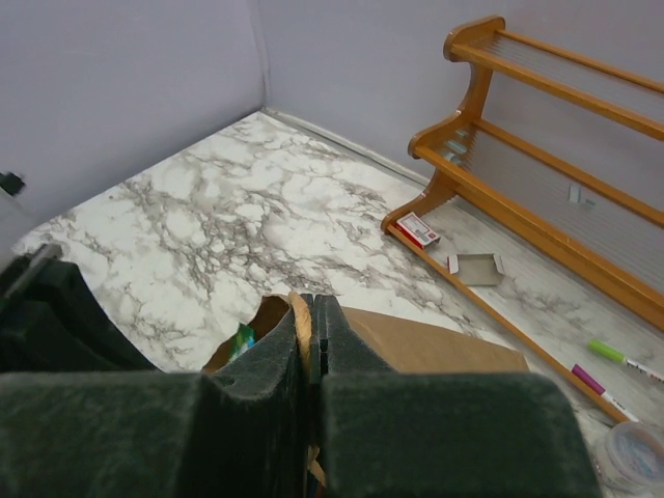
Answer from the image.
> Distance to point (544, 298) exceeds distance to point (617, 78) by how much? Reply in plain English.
About 14.4 cm further away.
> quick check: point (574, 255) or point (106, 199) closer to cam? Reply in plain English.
Point (574, 255) is nearer.
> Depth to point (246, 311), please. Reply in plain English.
The depth is 59.2 cm.
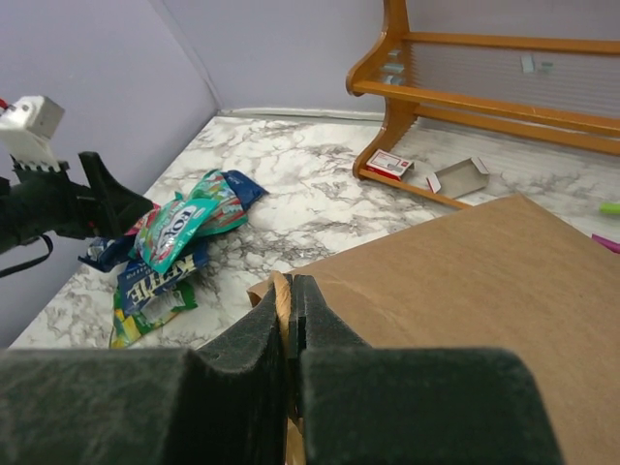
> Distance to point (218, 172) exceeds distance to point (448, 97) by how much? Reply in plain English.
About 27.1 cm further away.
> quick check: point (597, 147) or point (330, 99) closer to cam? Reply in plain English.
Point (597, 147) is nearer.
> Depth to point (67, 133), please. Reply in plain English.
The depth is 72.6 cm.
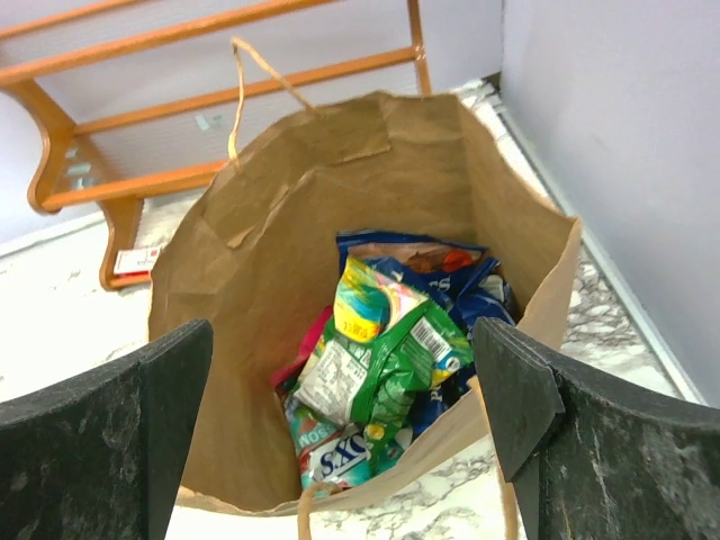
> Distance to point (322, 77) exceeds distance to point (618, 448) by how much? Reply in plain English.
About 47.4 cm further away.
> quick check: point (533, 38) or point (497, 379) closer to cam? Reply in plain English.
Point (497, 379) is nearer.
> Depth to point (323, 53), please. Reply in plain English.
The depth is 58.0 cm.
